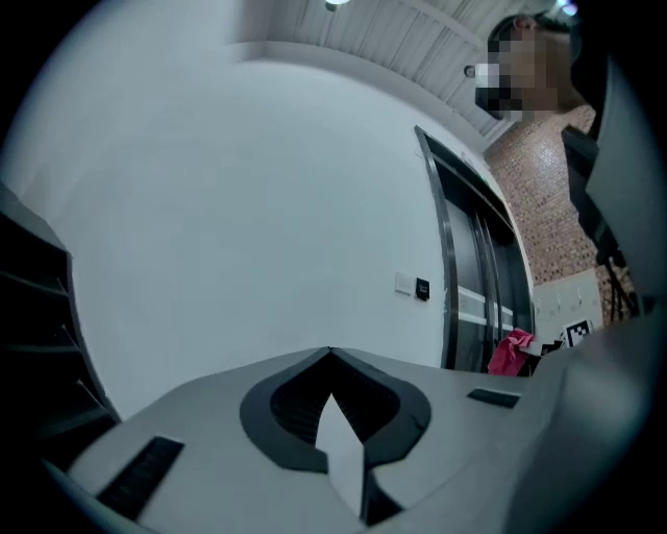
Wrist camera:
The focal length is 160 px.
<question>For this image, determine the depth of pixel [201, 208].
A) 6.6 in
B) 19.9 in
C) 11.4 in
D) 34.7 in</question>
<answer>B</answer>
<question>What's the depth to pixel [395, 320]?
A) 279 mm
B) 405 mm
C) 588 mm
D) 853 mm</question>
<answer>C</answer>
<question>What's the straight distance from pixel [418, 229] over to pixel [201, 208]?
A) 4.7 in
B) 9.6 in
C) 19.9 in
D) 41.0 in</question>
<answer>D</answer>
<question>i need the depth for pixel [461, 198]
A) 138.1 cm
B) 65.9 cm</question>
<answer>A</answer>
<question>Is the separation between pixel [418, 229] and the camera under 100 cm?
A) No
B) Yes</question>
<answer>B</answer>
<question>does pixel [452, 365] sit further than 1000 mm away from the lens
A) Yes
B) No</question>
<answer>B</answer>
